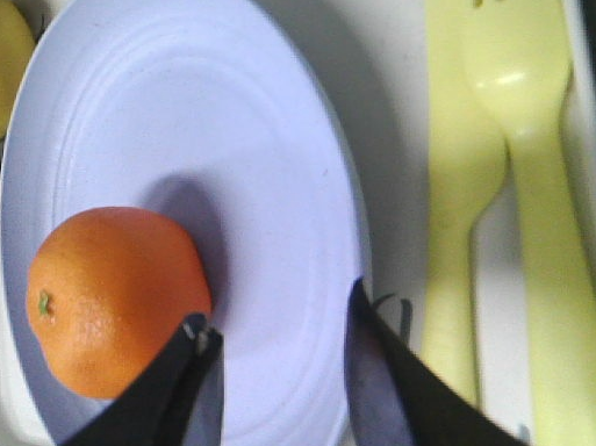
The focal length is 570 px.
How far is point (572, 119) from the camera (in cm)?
14.1
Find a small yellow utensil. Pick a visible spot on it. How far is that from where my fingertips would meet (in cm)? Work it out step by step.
Where the fingertips would meet: at (282, 354), depth ≈ 11.7 cm
Small yellow utensil: at (466, 142), depth ≈ 15.8 cm
Forward = object depth - fingertip depth = 15.8 - 11.7 = 4.1 cm
Right of the fingertips ≈ 5.2 cm
Down from the fingertips ≈ -4.7 cm
Total distance = √(forward² + right² + down²) = √(4.1² + 5.2² + (-4.7)²) = 8.1 cm
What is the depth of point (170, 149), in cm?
24.9
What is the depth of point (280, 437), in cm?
21.0
